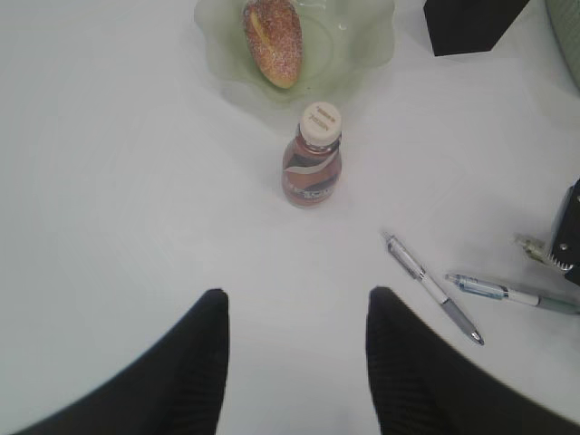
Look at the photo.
Find the distance between the point at (515,367) and the camera. Answer in cm. Number only. 45.0
What depth does the camera see the point at (160,133) at, in cm? Number only. 50.5
Depth reading at the point at (554,343), in cm? Number only. 45.7
Find the distance between the point at (544,154) and the camera. Answer in cm. Number only. 51.4
Where along the depth axis is the point at (468,52), counting from the camera, in cm? Number only. 54.7
Say the depth of the point at (497,51). Answer in cm. Number only. 54.9
Depth of the point at (98,347) from the viewer, in cm? Number only. 44.4
In the actual world, the point at (468,52) is how far from the point at (497,51), in cm? Number only. 3.6
